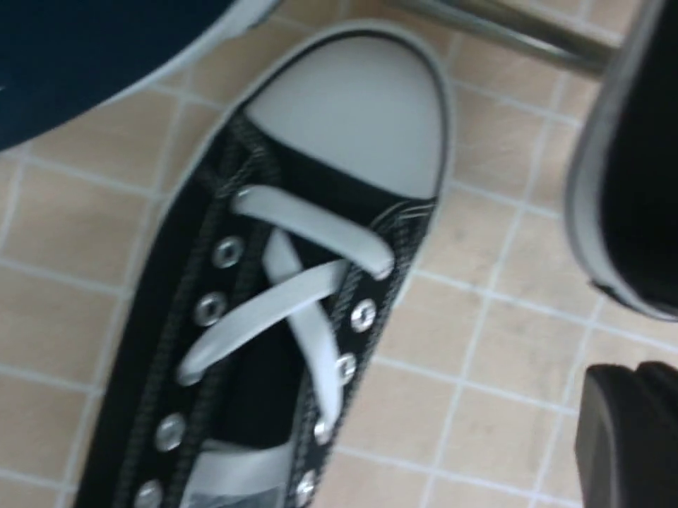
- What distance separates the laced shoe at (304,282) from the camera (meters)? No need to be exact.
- 0.19 meters.
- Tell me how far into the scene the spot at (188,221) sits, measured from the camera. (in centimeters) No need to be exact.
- 20 centimeters.
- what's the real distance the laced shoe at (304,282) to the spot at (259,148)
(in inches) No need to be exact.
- 2 inches.
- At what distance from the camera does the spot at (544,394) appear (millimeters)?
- 280 millimeters.
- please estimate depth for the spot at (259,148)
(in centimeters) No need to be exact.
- 21 centimeters.
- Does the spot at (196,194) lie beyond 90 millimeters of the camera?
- Yes.
